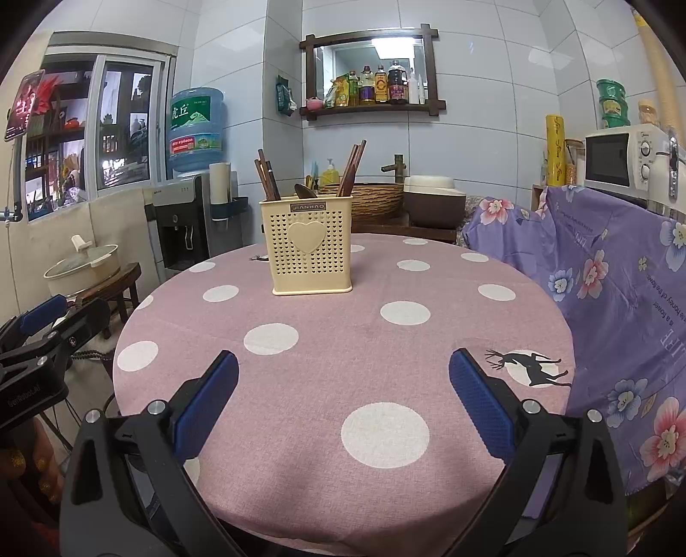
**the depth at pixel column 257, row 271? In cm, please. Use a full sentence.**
Along the camera's viewing axis, pixel column 257, row 271 is 54.1 centimetres out.

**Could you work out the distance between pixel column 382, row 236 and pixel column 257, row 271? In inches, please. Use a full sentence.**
Going straight from pixel column 382, row 236 to pixel column 257, row 271 covers 15.5 inches.

